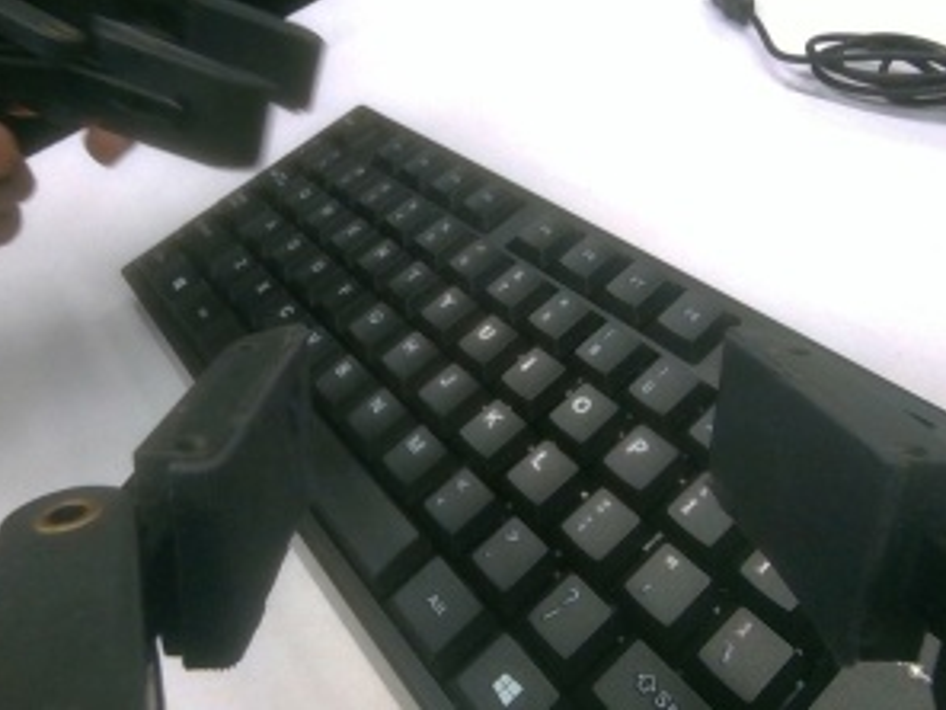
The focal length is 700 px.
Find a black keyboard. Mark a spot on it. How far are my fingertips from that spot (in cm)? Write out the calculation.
Where the fingertips would meet: at (504, 367), depth: about 11.2 cm
Black keyboard: at (548, 570), depth: about 15.5 cm
Forward = object depth - fingertip depth = 15.5 - 11.2 = 4.3 cm
Right of the fingertips: about 1.3 cm
Down from the fingertips: about 4.8 cm
Total distance = sqrt(forward^2 + right^2 + down^2) = sqrt(4.3^2 + 1.3^2 + 4.8^2) = 6.6 cm
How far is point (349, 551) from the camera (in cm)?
17.2
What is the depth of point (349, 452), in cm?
19.5
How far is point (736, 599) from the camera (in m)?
0.142
